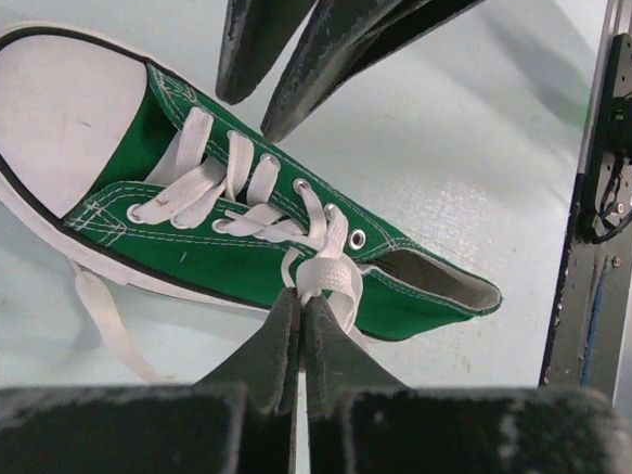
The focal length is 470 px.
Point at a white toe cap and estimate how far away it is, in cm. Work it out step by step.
Pixel: (60, 86)
Edges: (13, 171), (89, 43)
Apparent size = √((89 − 13)² + (171 − 43)²) = 149 px
Physical size ≈ 5.6 cm
Distance from the camera = focal length × physical size ÷ apparent size = 470 × 5.6 ÷ 149 = 17.7 cm
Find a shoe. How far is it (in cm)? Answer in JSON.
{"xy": [150, 186], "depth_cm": 18.0}
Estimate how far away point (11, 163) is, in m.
0.167
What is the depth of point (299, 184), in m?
0.203
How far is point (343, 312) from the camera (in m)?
0.141
